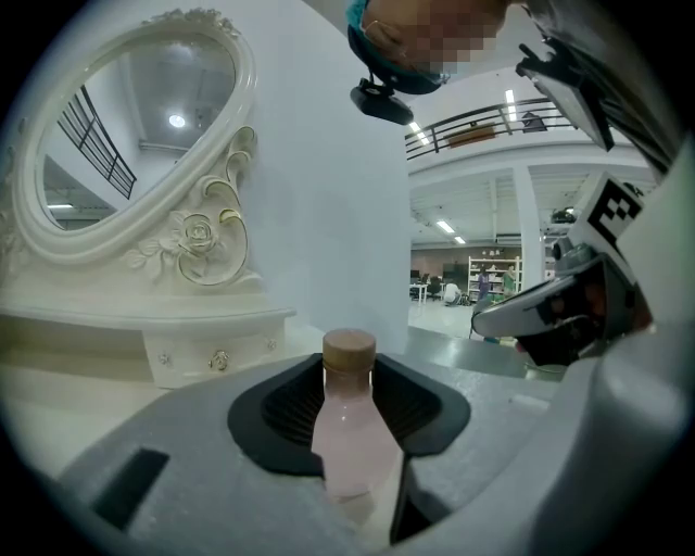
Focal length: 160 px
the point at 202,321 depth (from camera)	13.1 centimetres.
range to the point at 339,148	43.3 centimetres.
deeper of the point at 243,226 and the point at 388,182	The point at 388,182.
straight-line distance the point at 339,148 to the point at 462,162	274.9 centimetres.
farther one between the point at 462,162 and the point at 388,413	The point at 462,162.
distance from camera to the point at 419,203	358.0 centimetres.
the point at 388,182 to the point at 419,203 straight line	361.1 centimetres.
